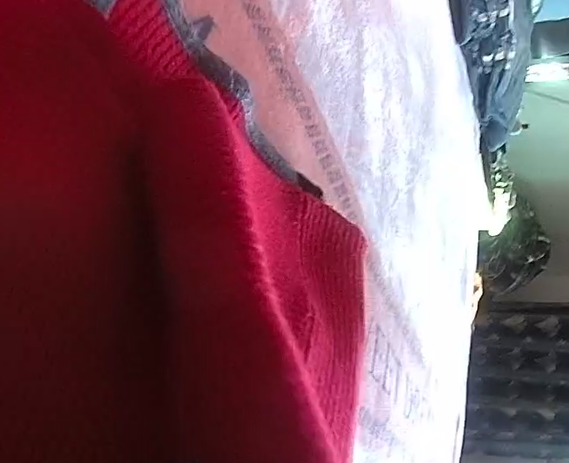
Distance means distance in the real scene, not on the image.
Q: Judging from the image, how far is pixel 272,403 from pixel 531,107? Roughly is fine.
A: About 213 cm apart.
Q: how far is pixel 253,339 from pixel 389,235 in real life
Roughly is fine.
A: Straight line: 33 cm.
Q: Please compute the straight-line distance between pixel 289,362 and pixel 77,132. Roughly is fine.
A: My estimate is 8 cm.
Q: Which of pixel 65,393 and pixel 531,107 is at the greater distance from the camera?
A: Pixel 531,107 is the more distant one.
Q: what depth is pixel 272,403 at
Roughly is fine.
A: Estimated at 11 cm.
